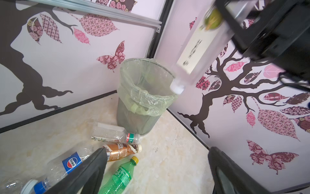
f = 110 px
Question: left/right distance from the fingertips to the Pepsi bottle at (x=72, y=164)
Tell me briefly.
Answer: 267 millimetres left, approximately.

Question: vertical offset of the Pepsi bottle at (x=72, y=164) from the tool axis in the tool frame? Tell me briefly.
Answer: Estimate: 256 millimetres down.

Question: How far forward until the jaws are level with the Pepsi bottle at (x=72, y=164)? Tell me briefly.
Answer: About 154 millimetres, forward only.

